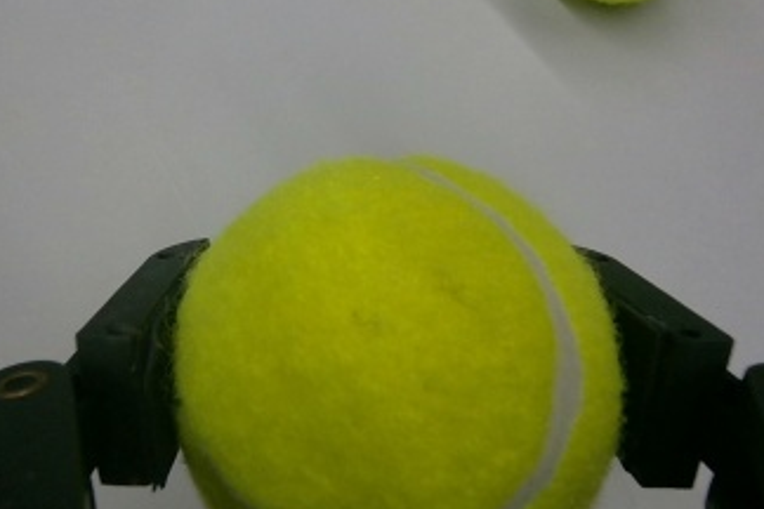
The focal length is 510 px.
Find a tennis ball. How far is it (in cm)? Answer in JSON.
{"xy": [399, 368], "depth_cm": 6.1}
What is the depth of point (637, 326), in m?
0.07
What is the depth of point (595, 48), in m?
0.20
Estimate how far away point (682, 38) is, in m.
0.20
